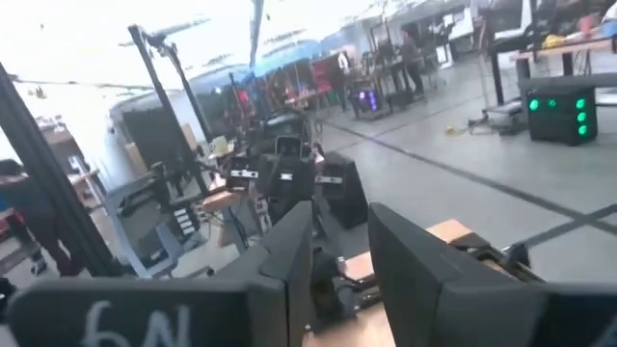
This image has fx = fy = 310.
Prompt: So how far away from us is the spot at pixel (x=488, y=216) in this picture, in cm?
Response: 238.4 centimetres.

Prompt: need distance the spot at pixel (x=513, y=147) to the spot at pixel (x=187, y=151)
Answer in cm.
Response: 328.7 centimetres.

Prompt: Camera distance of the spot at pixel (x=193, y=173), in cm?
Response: 228.1 centimetres.

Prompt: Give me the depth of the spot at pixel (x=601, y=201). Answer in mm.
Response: 2145 millimetres.

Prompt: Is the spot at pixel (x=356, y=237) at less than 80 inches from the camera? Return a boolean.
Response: False

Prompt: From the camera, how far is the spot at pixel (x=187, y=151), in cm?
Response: 223.7 centimetres.

